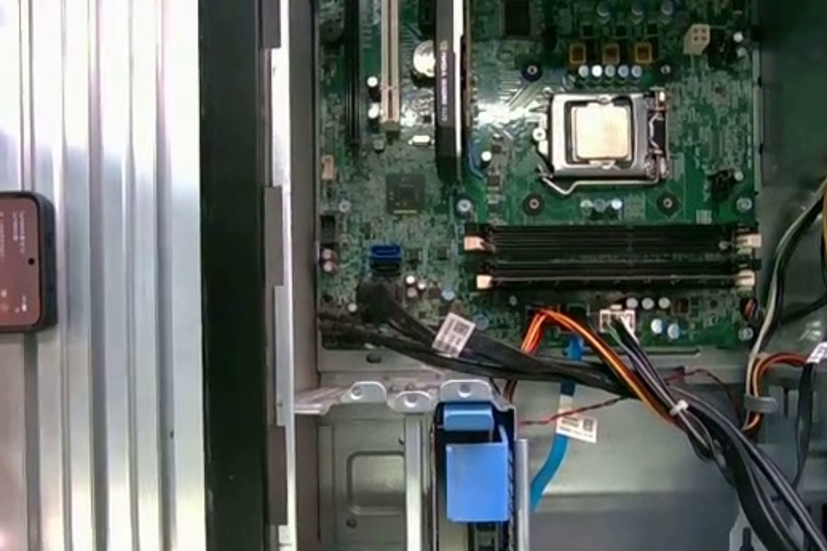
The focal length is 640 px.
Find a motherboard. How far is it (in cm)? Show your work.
Location: (537, 130)
Edges: (318, 158), (754, 158)
Size in the image = 754 - 318 = 436 px
Physical size ≈ 24.3 cm
Depth = focal length * physical size / size in the image = 640 * 24.3 / 436 = 35.7 cm
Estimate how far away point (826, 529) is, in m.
0.358
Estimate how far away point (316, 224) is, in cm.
34.5
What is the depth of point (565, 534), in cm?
37.0
